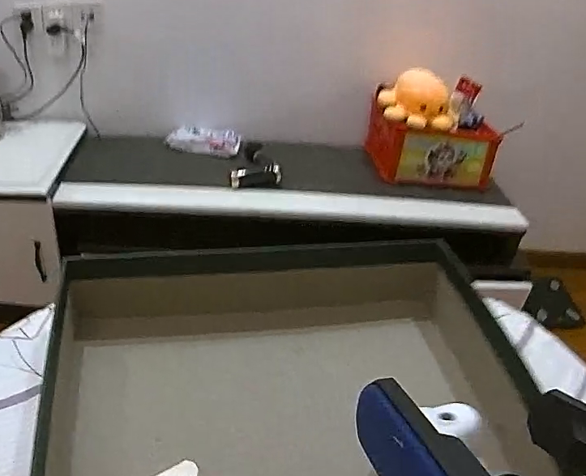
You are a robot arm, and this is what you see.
Q1. Distance of point x=67, y=84 from the lens, in inches? A rough figure will do. Don't use digits.
A1. forty-eight inches

Q2. Can you tell how much farther the camera is from point x=32, y=98 than from the tray @ x=46, y=436, in inches? A rough figure will do. Don't use digits.
A2. forty inches

Q3. In the actual world, the tray @ x=46, y=436 is how far from point x=32, y=98, in inches? A rough figure will do. Don't use digits.
A3. fifty inches

Q4. Give me the difference in range between point x=519, y=19 and point x=137, y=242, the first being farther. In inches, please. A rough figure will do. Don't use digits.
A4. eight inches

Q5. Let me know the depth of point x=62, y=195. In inches, please. A rough figure will do. Don't use digits.
A5. forty inches

